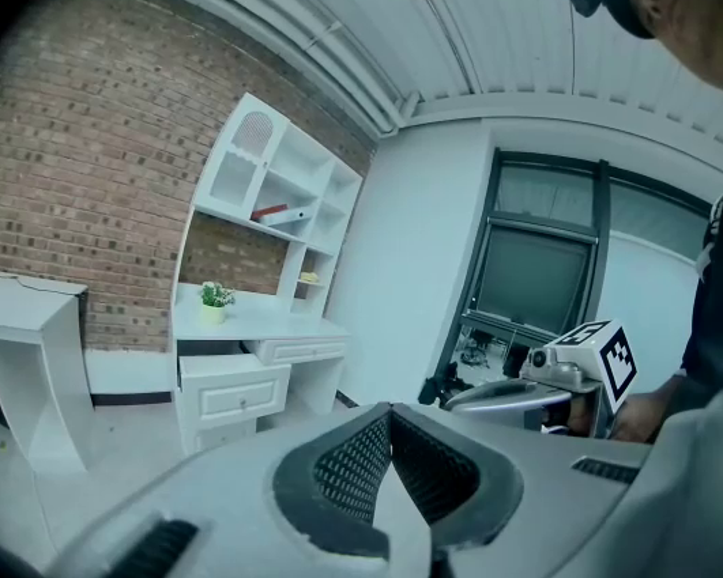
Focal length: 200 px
From this vantage point, how far off is the drawer @ <232, 397>, in centimetres? No need to be exact. Reply in plain English.
Answer:
It's about 60 cm away.
From the camera, how far is the spot at pixel <460, 325>, in centimetres? No need to be exact. Reply in plain English.
Answer:
It's about 152 cm away.
Camera distance of the spot at pixel <539, 306>, in centimetres? No need to be exact. Reply in plain English.
Answer:
Maybe 121 cm.
Please report the distance between the lens and the spot at pixel <218, 325>. Use centimetres. No need to be exact. Reply in plain English.
Answer:
About 86 cm from the camera.
distance camera the spot at pixel <407, 133>
Use centimetres. No need to be exact. Reply in plain English.
Answer:
About 176 cm from the camera.
Is the spot at pixel <473, 271> or the spot at pixel <539, 397> the nearer one? Reply in plain English.
Answer:
the spot at pixel <539, 397>
Can you tell how far the spot at pixel <482, 397> is from the camera, in centimetres? No need to be exact. Reply in plain English.
Answer:
The spot at pixel <482, 397> sits about 15 cm away.
